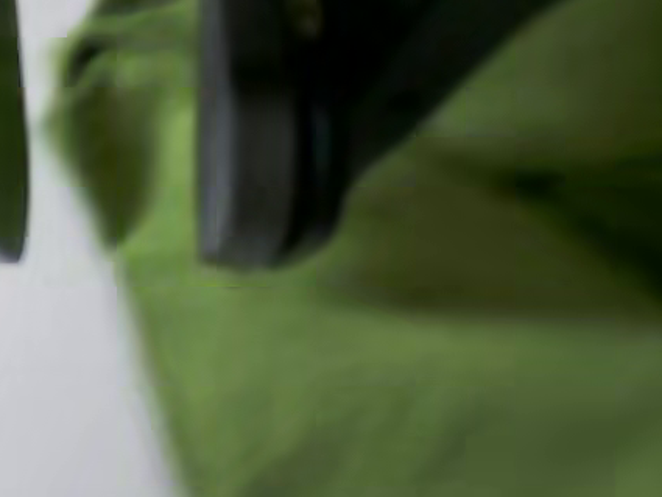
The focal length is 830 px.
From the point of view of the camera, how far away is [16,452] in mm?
204

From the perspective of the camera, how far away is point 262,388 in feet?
0.706

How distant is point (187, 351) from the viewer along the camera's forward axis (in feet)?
0.709

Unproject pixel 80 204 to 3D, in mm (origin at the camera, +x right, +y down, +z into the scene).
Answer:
(-65, -11, 214)

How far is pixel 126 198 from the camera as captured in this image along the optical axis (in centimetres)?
21.7

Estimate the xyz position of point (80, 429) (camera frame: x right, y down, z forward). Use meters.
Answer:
(-0.062, 0.046, 0.208)

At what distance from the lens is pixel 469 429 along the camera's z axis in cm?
21.9

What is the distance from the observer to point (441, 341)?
0.703 ft

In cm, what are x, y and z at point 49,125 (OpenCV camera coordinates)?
(-7.4, -3.2, 21.4)

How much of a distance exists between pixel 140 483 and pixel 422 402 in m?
0.071

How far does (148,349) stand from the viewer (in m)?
0.215

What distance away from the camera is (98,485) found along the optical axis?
0.208 meters

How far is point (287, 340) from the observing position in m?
0.217

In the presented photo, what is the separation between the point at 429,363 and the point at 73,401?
0.087 metres
